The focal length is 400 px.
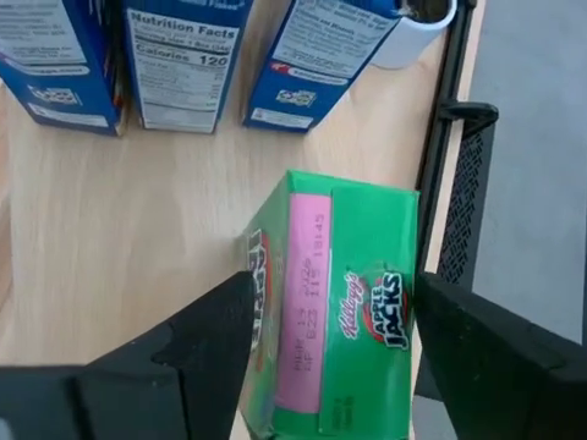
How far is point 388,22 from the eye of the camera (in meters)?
0.138

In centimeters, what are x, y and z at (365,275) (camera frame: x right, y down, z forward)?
(1.8, 1.4, 10.0)

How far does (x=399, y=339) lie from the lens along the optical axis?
0.324 feet

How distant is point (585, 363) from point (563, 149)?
1974mm

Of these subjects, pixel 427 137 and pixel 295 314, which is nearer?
pixel 295 314

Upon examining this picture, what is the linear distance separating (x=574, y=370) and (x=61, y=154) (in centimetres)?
22.5

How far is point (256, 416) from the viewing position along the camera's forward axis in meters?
0.105

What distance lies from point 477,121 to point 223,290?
45.7 centimetres

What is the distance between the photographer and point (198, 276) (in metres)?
0.213

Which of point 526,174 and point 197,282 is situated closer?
point 197,282

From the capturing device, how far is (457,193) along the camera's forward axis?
2.580 ft

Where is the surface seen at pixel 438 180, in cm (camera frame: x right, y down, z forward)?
(15.7, -4.3, 42.8)

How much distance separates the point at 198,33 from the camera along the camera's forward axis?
137 millimetres

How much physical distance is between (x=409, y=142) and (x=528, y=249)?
4.340 feet

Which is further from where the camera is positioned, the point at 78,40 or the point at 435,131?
the point at 435,131

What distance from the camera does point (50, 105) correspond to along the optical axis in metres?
0.175

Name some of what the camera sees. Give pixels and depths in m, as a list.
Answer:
- green cereal box [333,306]: 0.097 m
- shelf board [87,245]: 0.200 m

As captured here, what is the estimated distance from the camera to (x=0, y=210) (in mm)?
320
